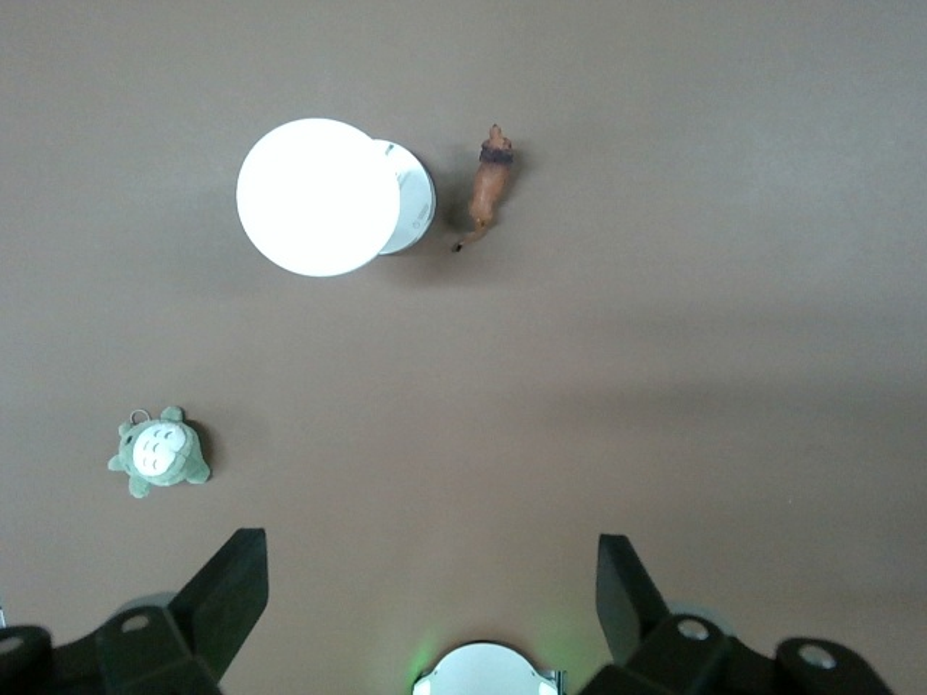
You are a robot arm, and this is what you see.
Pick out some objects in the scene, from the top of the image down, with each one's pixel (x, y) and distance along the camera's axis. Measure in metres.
brown dog figurine: [497, 152], 0.541 m
white round lamp: [316, 197], 0.403 m
green plush toy keychain: [164, 451], 0.632 m

